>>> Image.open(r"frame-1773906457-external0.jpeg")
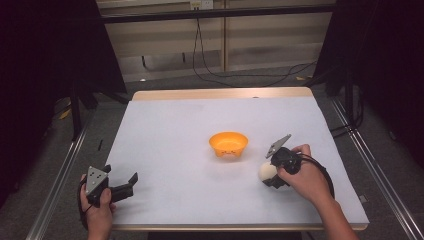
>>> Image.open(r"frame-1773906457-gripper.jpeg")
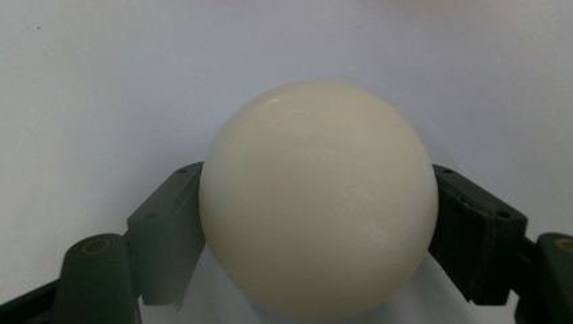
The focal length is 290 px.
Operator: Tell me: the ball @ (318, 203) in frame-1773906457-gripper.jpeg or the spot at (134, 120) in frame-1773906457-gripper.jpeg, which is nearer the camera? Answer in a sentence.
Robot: In the comparison between the ball @ (318, 203) in frame-1773906457-gripper.jpeg and the spot at (134, 120) in frame-1773906457-gripper.jpeg, the closer to the camera is the ball @ (318, 203) in frame-1773906457-gripper.jpeg.
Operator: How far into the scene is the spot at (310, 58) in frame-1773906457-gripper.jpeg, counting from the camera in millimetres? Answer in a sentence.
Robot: The scene depth at the spot at (310, 58) in frame-1773906457-gripper.jpeg is 120 mm.
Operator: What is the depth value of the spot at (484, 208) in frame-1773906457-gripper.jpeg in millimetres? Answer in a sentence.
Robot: The estimated depth of the spot at (484, 208) in frame-1773906457-gripper.jpeg from the camera is 68 mm.
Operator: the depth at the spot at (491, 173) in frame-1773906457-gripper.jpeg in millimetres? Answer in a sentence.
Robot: The spot at (491, 173) in frame-1773906457-gripper.jpeg lies at roughly 110 mm from the camera.
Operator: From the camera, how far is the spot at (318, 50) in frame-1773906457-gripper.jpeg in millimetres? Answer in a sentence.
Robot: Looking through the camera, the spot at (318, 50) in frame-1773906457-gripper.jpeg is about 120 mm away.
